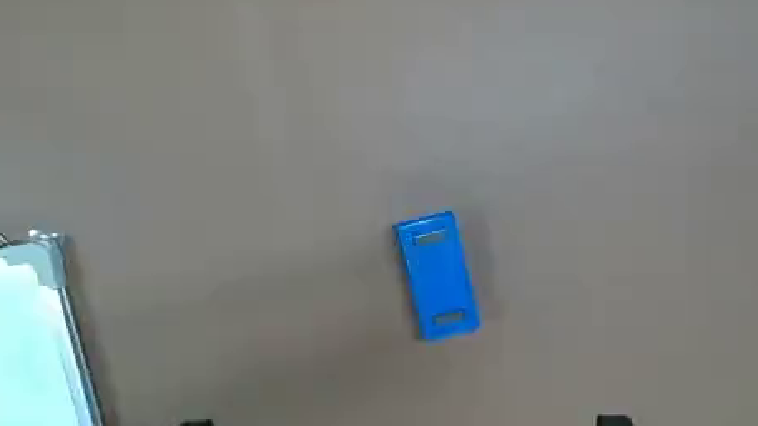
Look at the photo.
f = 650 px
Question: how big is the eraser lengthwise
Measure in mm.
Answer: 109 millimetres

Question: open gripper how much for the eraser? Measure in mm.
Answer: 57 millimetres

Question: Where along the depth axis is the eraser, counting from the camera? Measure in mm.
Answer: 564 millimetres

